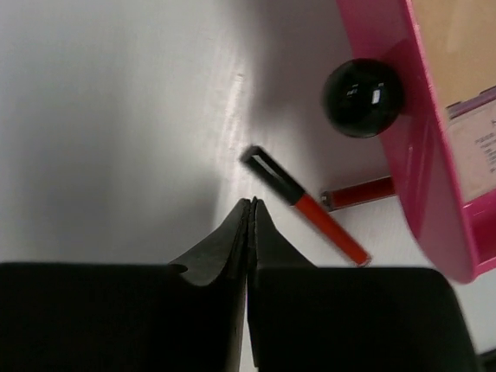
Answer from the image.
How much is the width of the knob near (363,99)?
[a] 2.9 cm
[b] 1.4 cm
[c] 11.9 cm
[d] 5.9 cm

a

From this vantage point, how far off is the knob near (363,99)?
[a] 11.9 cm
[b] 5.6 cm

a

